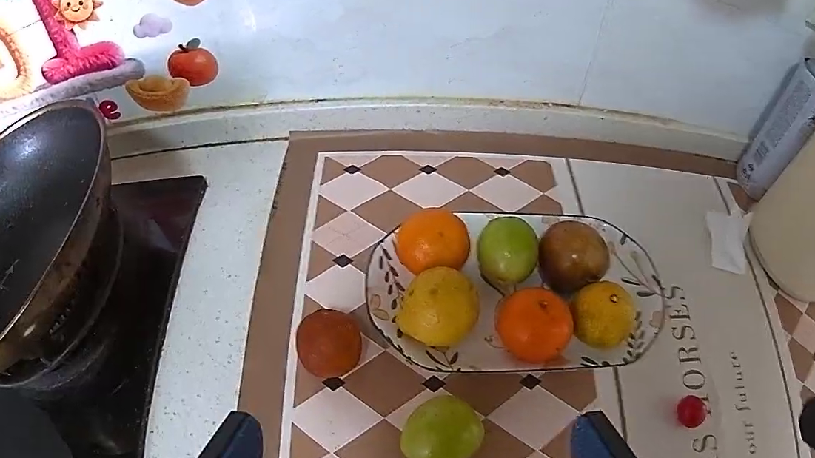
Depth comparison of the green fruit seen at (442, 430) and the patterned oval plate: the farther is the patterned oval plate.
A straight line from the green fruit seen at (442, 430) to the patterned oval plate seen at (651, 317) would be 0.226 m long.
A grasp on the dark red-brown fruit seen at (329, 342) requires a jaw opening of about 0.053 m.
